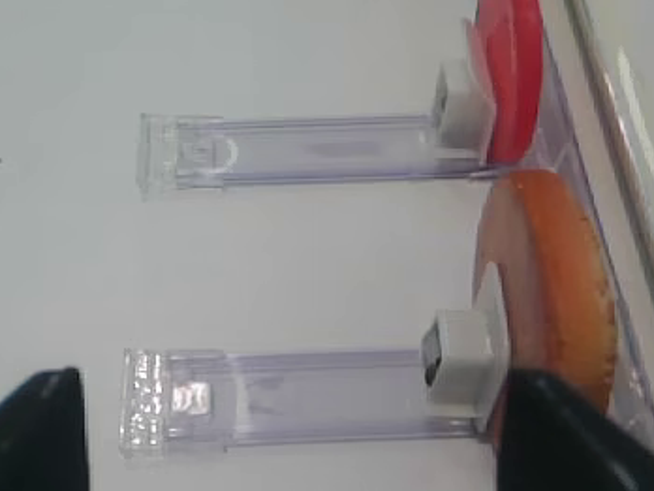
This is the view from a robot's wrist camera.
Q: I want to know how far the upright bun is from the camera. In mm, please. No need to be exact. If something is missing from the image, reply "null".
A: Judging by eye, the upright bun is 257 mm from the camera.
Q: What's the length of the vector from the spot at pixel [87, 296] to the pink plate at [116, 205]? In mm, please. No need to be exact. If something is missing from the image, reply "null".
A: null
Q: please estimate depth for the spot at pixel [410, 262]
In mm, please. No need to be exact.
A: From the lens, the spot at pixel [410, 262] is about 377 mm away.
